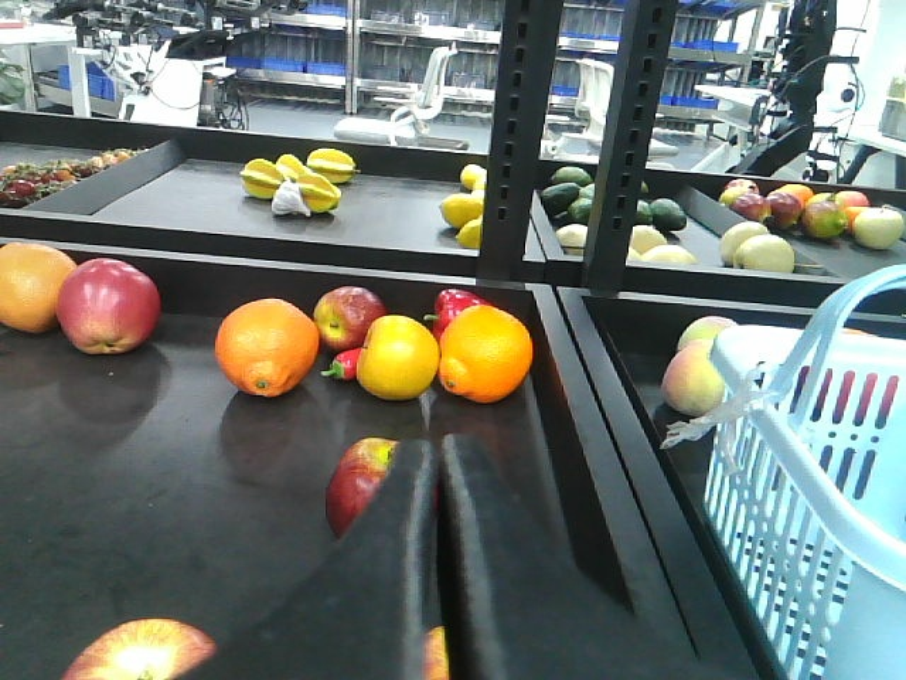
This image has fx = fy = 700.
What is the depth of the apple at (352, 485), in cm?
45.3
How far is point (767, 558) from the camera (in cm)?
43.6
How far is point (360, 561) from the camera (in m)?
0.079
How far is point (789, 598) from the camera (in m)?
0.406
